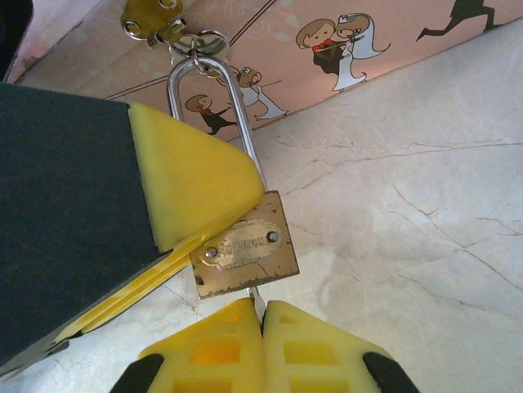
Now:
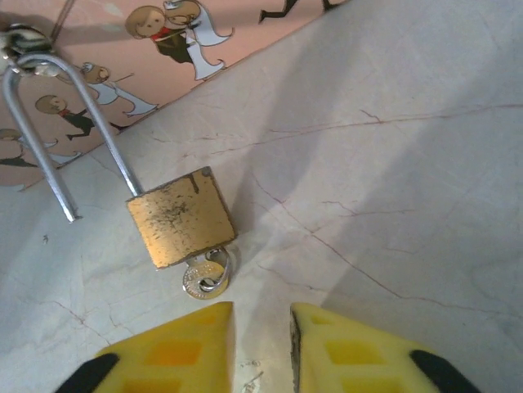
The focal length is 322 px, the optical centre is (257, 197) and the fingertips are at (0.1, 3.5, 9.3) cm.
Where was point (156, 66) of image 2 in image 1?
[303, 75]
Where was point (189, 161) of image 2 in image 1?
[319, 167]
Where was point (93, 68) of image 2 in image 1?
[250, 72]
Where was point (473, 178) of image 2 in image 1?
out of view
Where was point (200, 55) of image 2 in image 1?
[348, 67]
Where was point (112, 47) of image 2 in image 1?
[275, 54]
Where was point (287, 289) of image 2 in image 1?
[432, 301]
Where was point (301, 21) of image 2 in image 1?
[457, 40]
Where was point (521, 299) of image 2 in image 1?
out of view
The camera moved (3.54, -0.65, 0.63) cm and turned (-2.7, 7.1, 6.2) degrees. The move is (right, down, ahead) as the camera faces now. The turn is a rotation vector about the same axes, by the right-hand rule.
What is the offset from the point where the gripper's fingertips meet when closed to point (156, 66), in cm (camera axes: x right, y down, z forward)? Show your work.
In image 1: (303, 75)
Lens distortion: small
Without the rotation = (303, 75) rotated by (2.7, -7.1, -6.2) degrees = (249, 56)
Parallax in x = 249 - 156 = 93 px
Pixels from centre = 249 - 257 = -8 px
Depth = (focal length · move right - pixels from centre · move ahead) / parallax = (322 · 3.54 - (-8) · 0.63) / 93 = (1139.88 - (-5.04)) / 93 = 1144.92 / 93 = 12.3 cm
Right of the camera = (x - centre x) · depth / focal length = (156 - 257) · 12.3 / 322 = -3.9 cm
Down from the camera = (y - centre y) · depth / focal length = (66 - 197) · 12.3 / 322 = -5.0 cm
From the fingertips = (right, down, depth) - fingertips = (-3.9, -5.0, 12.3) - (0.1, 3.5, 9.3) = (-4.0, -8.5, 3.0) cm
If I closed now, would that point be between the fingertips? no
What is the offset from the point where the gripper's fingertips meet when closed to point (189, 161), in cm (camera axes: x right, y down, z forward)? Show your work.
In image 1: (319, 167)
Lens distortion: small
Without the rotation = (319, 167) rotated by (2.7, -7.1, -6.2) degrees = (274, 148)
Parallax in x = 274 - 189 = 85 px
Pixels from centre = 274 - 257 = 17 px
Depth = (focal length · move right - pixels from centre · move ahead) / parallax = (322 · 3.54 - 17 · 0.63) / 85 = (1139.88 - 10.71) / 85 = 1129.17 / 85 = 13.3 cm
Right of the camera = (x - centre x) · depth / focal length = (189 - 257) · 13.3 / 322 = -2.8 cm
Down from the camera = (y - centre y) · depth / focal length = (161 - 197) · 13.3 / 322 = -1.5 cm
From the fingertips = (right, down, depth) - fingertips = (-2.8, -1.5, 13.3) - (0.1, 3.5, 9.3) = (-2.9, -5.0, 4.0) cm
If I closed now, would that point be between the fingertips? no
